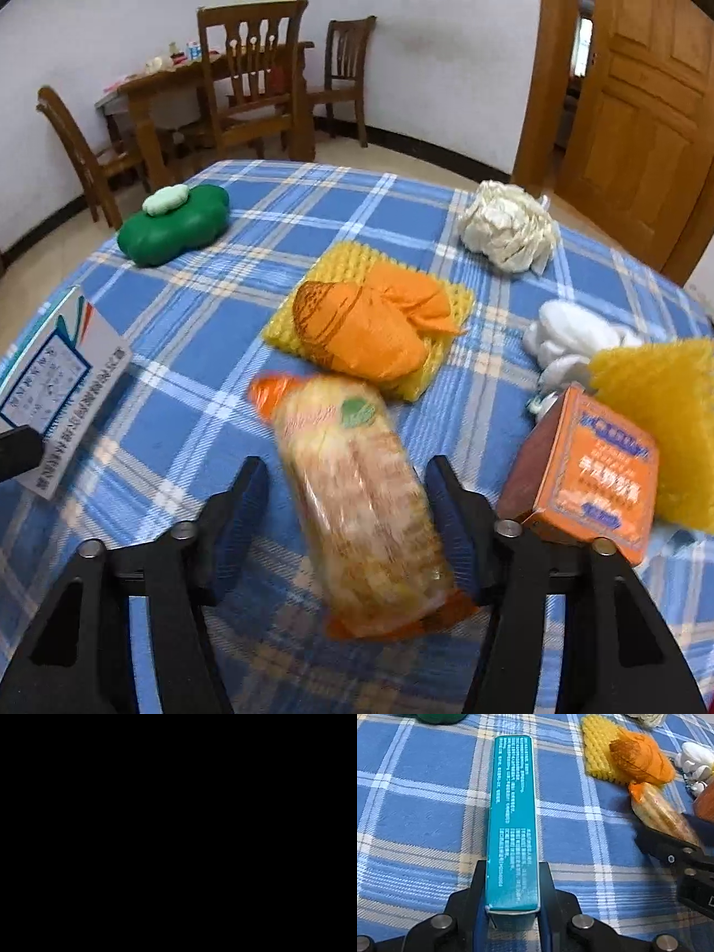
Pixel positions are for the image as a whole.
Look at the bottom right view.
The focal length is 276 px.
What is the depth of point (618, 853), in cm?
18.5
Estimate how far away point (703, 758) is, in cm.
24.9
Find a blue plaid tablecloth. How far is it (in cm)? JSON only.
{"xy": [376, 789], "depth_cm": 16.9}
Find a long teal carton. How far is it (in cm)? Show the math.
Location: (512, 816)
Endpoints: (488, 825), (536, 825)
Apparent size = 536 − 488 = 48 px
True size ≈ 1.9 cm
Distance = focal length × true size ÷ apparent size = 276 × 1.9 ÷ 48 = 10.9 cm
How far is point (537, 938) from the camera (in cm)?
13.8
